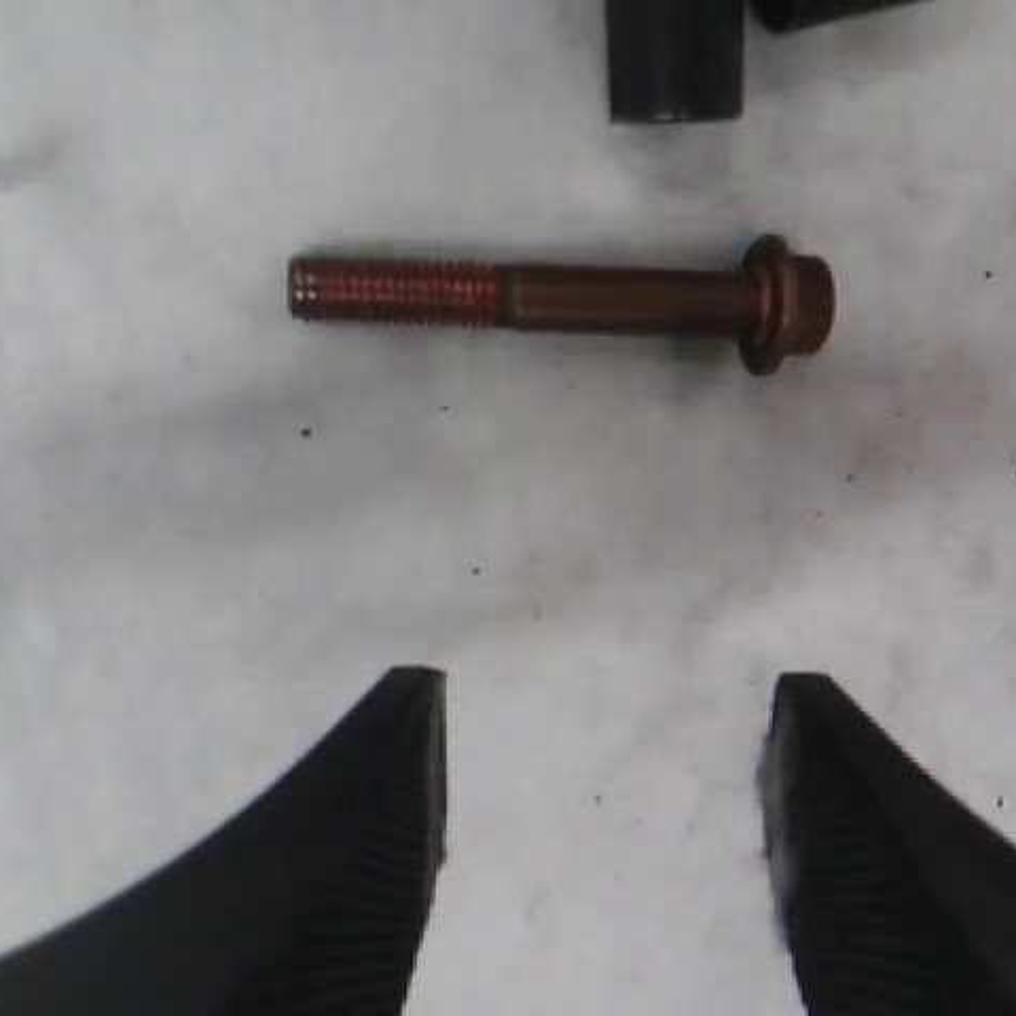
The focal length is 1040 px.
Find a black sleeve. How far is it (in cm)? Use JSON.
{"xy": [674, 62], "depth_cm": 12.9}
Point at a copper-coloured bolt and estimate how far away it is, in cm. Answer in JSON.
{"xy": [553, 295], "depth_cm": 14.1}
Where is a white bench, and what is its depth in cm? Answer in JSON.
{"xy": [155, 551], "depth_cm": 14.9}
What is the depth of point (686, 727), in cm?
18.3
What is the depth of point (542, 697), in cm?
17.4
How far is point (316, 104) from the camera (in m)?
0.135
